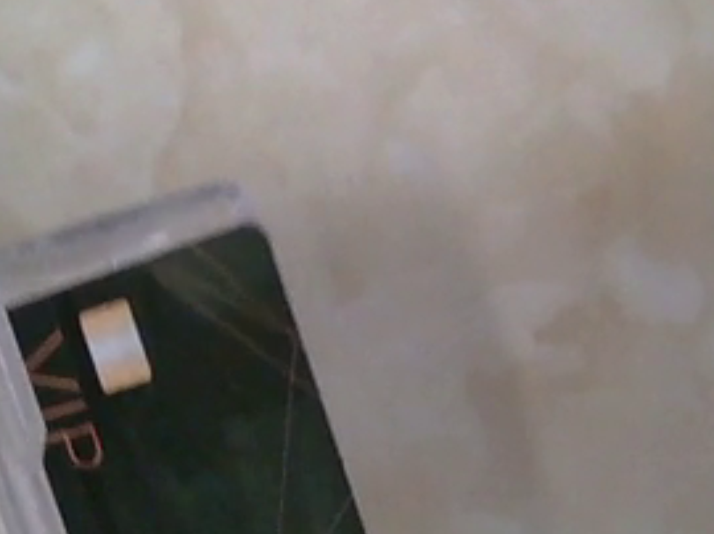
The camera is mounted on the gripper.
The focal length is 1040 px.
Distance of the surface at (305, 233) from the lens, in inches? 8.0 inches
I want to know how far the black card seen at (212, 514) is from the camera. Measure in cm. 13.7 centimetres
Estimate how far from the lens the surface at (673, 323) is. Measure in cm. 22.4 centimetres
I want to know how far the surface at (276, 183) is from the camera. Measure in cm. 20.2 centimetres
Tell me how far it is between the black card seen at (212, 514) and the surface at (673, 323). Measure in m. 0.125 metres
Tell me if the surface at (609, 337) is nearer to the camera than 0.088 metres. no
